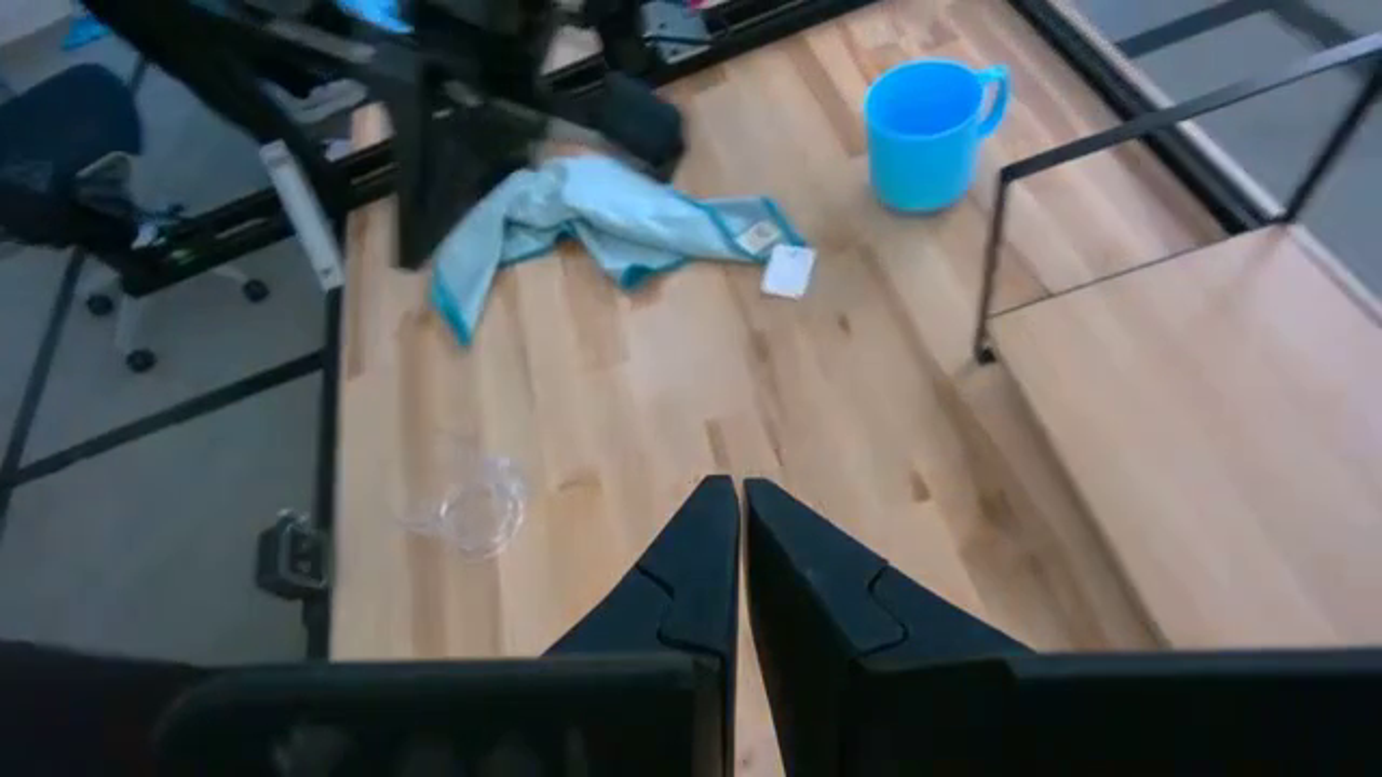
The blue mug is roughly nine centimetres across.
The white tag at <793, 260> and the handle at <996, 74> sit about twenty-one centimetres from each other.
